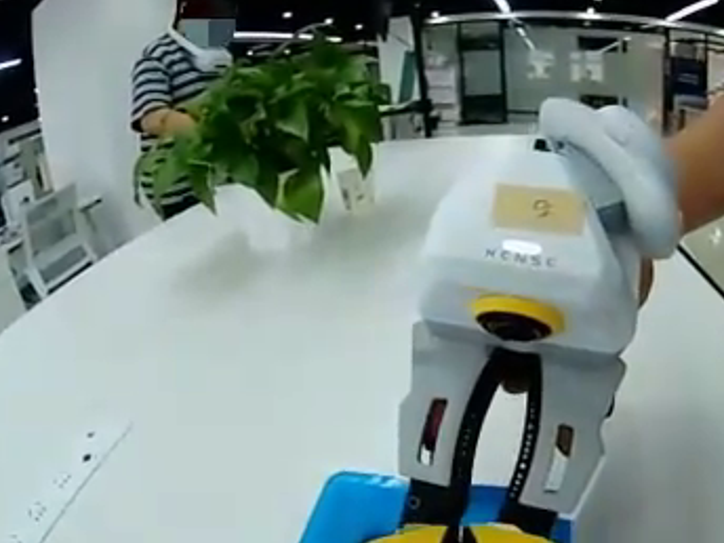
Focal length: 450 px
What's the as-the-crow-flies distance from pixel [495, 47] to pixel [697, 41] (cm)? 294.7 cm
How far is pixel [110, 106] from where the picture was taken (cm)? 251.5 cm
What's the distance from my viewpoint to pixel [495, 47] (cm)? 571.6 cm
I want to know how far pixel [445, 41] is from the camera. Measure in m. 5.911 m
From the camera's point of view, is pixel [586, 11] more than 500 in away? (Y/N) N
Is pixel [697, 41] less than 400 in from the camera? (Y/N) Y
